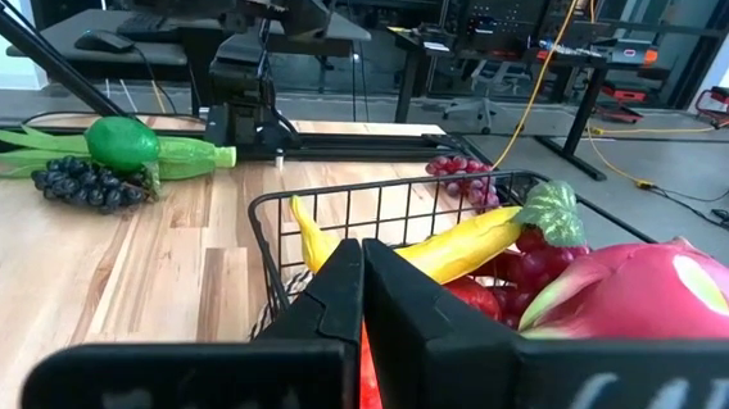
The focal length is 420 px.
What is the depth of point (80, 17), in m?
1.16
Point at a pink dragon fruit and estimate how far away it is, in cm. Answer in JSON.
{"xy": [639, 291], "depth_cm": 22.2}
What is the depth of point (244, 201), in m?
0.53
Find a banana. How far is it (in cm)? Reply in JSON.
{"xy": [462, 248], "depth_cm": 31.6}
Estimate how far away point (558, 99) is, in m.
3.61
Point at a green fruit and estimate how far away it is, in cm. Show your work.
Location: (122, 142)
Endpoints: (121, 117), (121, 171)
Apparent size = 171 − 117 = 54 px
Physical size ≈ 6.4 cm
Depth = focal length × physical size ÷ apparent size = 420 × 6.4 ÷ 54 = 49.8 cm
